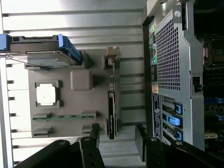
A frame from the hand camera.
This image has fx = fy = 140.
Input: Judging from the image, how far is the gpu at [112, 108] from the spot at pixel [42, 52] (metres)?
Output: About 0.148 m
Input: The gpu at [112, 108] is how far from the camera (metres)?
Output: About 0.259 m
Input: What distance separates the spot at pixel [22, 70] from the camera (metres)?
Output: About 0.334 m
